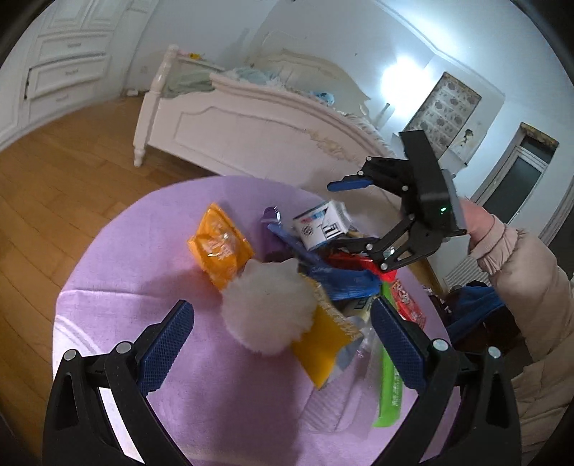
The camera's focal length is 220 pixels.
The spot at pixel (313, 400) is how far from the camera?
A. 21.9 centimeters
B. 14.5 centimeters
B
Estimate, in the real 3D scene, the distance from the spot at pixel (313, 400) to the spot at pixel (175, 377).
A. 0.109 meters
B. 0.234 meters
A
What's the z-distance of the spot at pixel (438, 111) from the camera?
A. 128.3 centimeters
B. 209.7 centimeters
B
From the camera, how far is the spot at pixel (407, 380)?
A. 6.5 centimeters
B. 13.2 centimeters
A
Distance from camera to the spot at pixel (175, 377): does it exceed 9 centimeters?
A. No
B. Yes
B
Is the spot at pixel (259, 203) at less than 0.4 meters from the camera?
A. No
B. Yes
B
